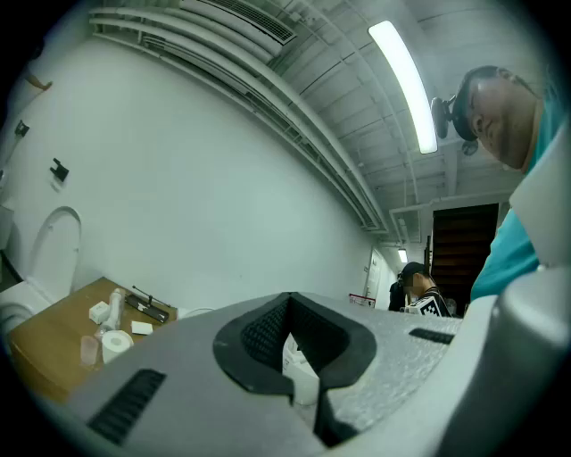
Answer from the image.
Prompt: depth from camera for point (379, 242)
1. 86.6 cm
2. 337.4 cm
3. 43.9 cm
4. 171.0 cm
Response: 2.

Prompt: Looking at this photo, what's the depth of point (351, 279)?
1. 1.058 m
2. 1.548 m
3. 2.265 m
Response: 3.

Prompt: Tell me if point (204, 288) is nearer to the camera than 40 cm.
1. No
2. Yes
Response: 1.

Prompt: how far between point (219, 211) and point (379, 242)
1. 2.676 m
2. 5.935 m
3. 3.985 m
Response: 3.

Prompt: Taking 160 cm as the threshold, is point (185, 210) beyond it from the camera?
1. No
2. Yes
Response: 1.

